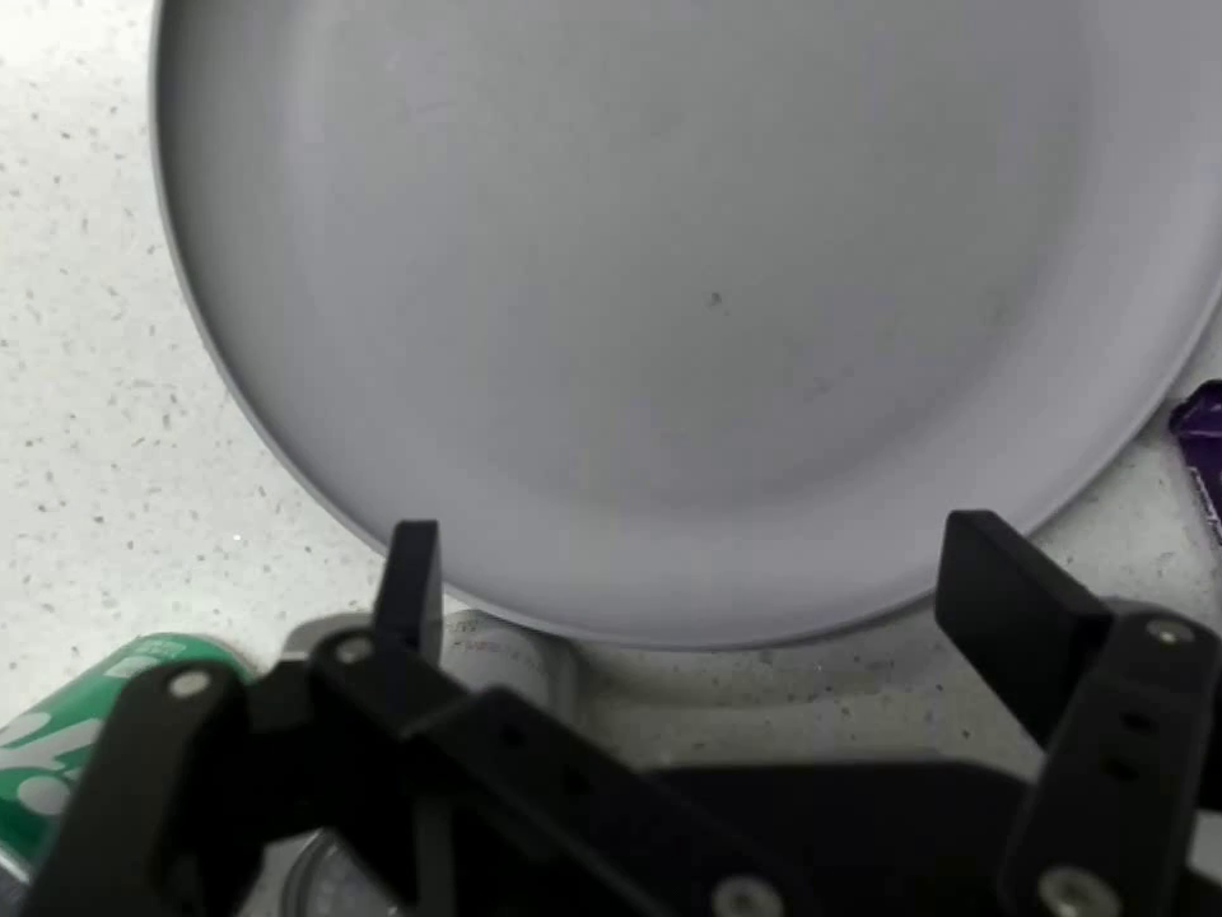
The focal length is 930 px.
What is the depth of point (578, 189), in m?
0.240
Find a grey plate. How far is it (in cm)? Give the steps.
Pixel: (662, 319)
Opposite edges: (197, 324), (1206, 324)
Size in the image = 1206 − 197 = 1009 px
True size ≈ 24.8 cm
Depth = focal length × true size ÷ size in the image = 930 × 24.8 ÷ 1009 = 22.9 cm
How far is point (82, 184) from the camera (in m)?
0.254
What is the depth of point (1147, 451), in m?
0.239
